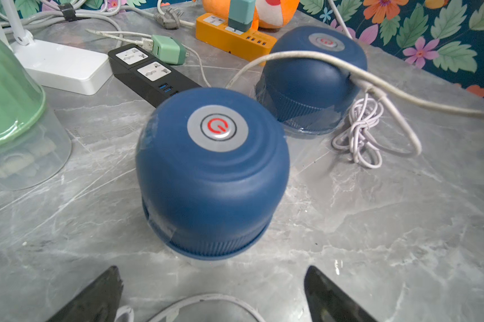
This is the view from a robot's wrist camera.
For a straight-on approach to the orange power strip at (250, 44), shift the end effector 2.5 inches to the right and 4.8 inches up.
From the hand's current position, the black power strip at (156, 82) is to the left.
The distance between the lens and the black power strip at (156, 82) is 9.6 inches.
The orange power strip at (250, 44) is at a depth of 13.4 inches.
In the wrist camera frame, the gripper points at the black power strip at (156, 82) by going up.
